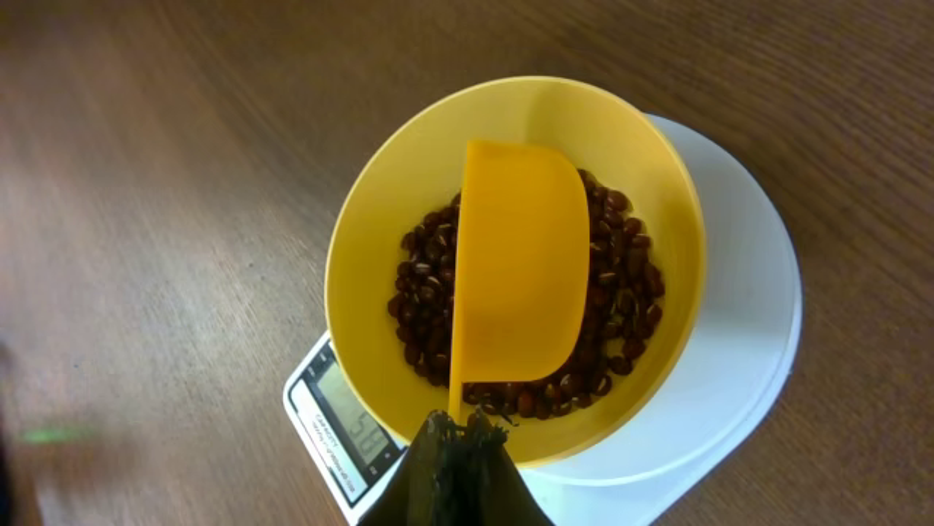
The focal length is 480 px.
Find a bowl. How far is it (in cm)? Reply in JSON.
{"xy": [559, 114], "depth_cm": 15.8}
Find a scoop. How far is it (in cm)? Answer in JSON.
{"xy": [523, 231], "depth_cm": 10.5}
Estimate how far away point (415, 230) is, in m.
0.189
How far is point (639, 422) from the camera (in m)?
0.154
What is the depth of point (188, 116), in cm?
37.2
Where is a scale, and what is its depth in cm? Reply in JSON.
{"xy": [615, 484], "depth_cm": 15.8}
